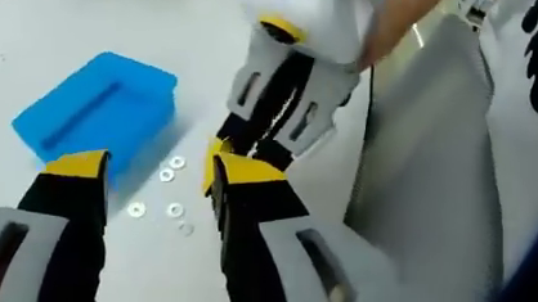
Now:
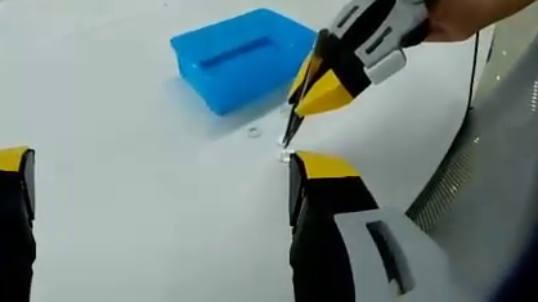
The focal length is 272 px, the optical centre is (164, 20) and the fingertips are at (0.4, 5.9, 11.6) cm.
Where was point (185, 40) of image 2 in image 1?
[26, 119]
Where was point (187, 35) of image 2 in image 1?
[27, 112]
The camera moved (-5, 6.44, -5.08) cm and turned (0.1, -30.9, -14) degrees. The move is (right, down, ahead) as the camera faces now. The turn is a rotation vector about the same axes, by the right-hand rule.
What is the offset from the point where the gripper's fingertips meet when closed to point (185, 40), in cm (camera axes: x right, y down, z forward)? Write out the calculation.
Same point in image 1: (26, 119)
Lens distortion: too large to triangulate
Estimated depth ≈ 37.2 cm
Right of the camera = (x - centre x) * depth / focal length = (185 - 164) * 37.2 / 272 = 2.9 cm
Down from the camera = (y - centre y) * depth / focal length = (40 - 20) * 37.2 / 272 = 2.7 cm
Offset = (right, down, depth) - fingertips = (2.9, 2.7, 37.2) - (0.4, 5.9, 11.6) = (2.5, -3.2, 25.6) cm
Between the fingers? no
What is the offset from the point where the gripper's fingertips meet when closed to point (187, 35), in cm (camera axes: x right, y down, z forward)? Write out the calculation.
Same point in image 1: (27, 112)
Lens distortion: too large to triangulate
Estimated depth ≈ 37.1 cm
Right of the camera = (x - centre x) * depth / focal length = (187 - 164) * 37.1 / 272 = 3.1 cm
Down from the camera = (y - centre y) * depth / focal length = (35 - 20) * 37.1 / 272 = 2.0 cm
Offset = (right, down, depth) - fingertips = (3.1, 2.0, 37.1) - (0.4, 5.9, 11.6) = (2.7, -3.9, 25.5) cm
Between the fingers? no
